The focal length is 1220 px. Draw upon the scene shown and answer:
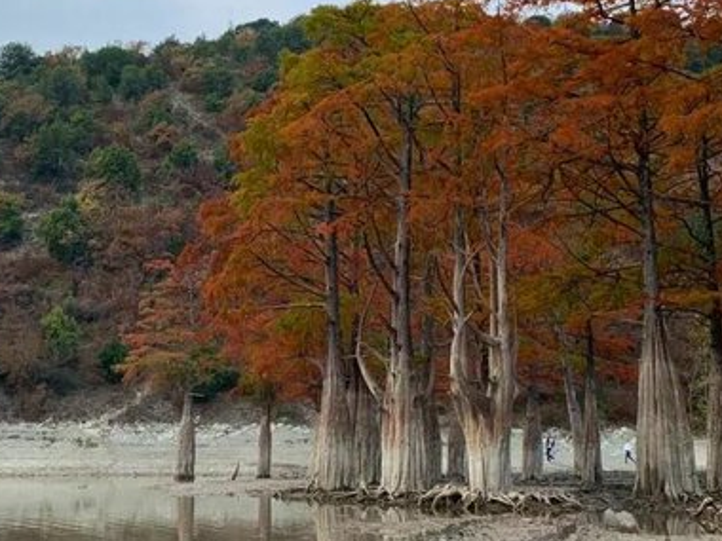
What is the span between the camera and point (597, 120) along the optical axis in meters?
25.2

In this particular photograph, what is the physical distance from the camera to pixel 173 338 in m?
40.4

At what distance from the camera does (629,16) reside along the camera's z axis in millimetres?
24196

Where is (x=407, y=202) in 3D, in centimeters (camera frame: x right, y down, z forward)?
(106, -158, 2816)

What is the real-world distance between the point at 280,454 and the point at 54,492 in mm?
15874

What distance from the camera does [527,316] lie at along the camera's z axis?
97.9 ft

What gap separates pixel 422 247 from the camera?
31.7 m

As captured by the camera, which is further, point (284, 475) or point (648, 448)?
point (284, 475)

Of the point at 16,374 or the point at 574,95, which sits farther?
the point at 16,374

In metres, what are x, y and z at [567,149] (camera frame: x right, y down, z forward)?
(4.22, -2.51, 25.40)

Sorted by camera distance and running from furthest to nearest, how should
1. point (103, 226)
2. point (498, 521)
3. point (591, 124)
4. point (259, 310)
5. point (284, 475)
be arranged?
point (103, 226)
point (284, 475)
point (259, 310)
point (591, 124)
point (498, 521)

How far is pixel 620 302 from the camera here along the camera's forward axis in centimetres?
2784

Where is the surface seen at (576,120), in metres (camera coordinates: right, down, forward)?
(4.27, -2.99, 24.57)

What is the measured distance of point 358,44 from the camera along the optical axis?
1146 inches

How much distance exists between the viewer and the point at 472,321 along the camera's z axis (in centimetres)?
3105

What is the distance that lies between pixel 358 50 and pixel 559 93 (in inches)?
250

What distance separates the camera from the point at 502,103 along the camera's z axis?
83.7ft

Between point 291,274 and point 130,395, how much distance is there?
79.8 ft

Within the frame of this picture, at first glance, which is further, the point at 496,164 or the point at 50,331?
the point at 50,331

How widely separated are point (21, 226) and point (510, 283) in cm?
5479

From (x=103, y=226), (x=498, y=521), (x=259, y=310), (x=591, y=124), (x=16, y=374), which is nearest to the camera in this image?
(x=498, y=521)

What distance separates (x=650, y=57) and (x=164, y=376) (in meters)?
23.0

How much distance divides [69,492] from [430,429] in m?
10.7
